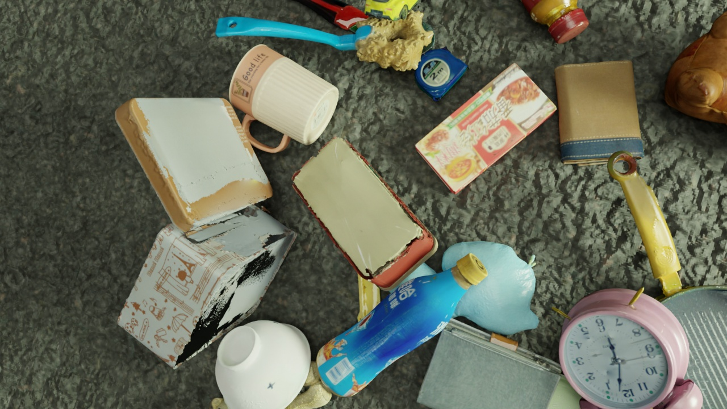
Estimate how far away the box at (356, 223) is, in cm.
58.0
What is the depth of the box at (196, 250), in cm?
55.5
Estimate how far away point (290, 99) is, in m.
0.592
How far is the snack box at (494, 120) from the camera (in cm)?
61.6
